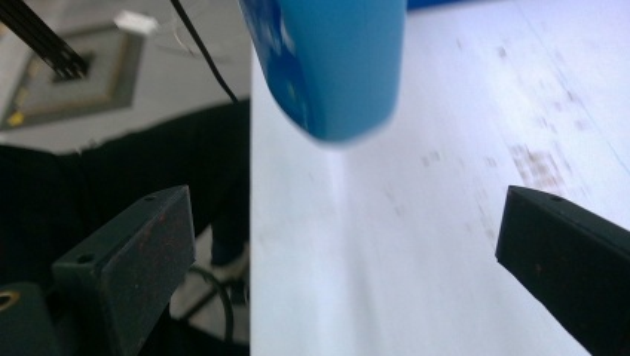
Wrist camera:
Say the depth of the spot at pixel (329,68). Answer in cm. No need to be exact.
7 centimeters

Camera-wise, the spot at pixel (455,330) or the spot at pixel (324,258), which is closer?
the spot at pixel (455,330)

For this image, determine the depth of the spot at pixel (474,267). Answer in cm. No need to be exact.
23 centimeters

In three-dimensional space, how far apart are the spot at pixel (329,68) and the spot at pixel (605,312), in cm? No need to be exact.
7 centimeters

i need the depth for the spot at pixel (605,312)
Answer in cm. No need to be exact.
6 centimeters

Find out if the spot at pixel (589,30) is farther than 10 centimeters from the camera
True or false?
true

